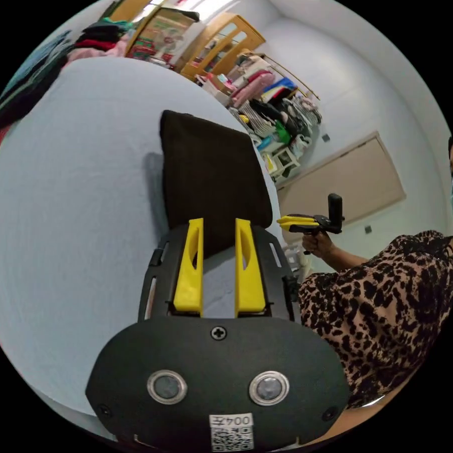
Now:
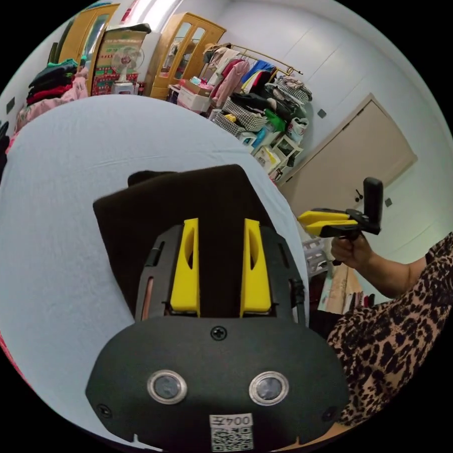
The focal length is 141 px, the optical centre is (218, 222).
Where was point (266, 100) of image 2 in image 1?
[279, 113]
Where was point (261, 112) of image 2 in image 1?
[272, 122]
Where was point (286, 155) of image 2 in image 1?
[283, 165]
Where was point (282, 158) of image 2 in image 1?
[279, 167]
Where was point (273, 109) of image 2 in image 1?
[283, 122]
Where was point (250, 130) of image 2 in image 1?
[258, 134]
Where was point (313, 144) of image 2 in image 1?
[310, 162]
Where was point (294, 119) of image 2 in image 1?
[299, 136]
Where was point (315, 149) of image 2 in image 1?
[310, 168]
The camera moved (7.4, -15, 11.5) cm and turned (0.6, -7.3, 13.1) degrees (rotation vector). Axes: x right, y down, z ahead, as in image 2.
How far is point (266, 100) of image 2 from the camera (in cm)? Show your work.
Match in image 1: (279, 113)
Lens distortion: too large to triangulate
Depth ≈ 113.0 cm
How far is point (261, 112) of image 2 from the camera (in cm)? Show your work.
Match in image 1: (272, 122)
Lens distortion: too large to triangulate
Depth ≈ 119.1 cm
